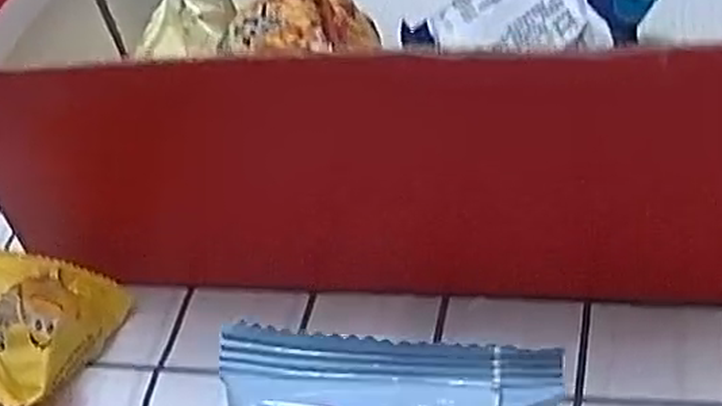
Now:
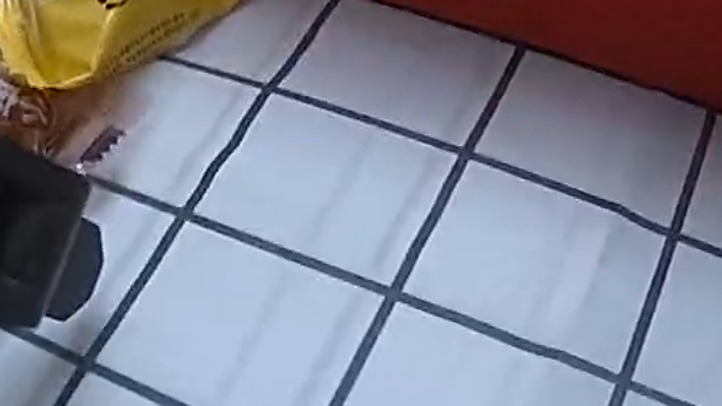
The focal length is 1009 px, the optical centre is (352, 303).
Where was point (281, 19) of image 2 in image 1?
[157, 319]
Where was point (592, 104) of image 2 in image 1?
[365, 318]
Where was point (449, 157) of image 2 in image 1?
hidden
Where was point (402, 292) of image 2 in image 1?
out of view
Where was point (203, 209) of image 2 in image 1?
out of view
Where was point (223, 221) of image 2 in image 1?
out of view
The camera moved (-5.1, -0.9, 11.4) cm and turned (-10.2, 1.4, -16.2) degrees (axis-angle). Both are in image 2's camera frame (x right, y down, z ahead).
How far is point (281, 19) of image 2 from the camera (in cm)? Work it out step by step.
Same point in image 1: (157, 319)
Lens distortion: too large to triangulate
Depth by eye ≈ 23.7 cm
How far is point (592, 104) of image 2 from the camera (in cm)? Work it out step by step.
Same point in image 1: (365, 318)
Lens distortion: too large to triangulate
Depth by eye ≈ 22.0 cm
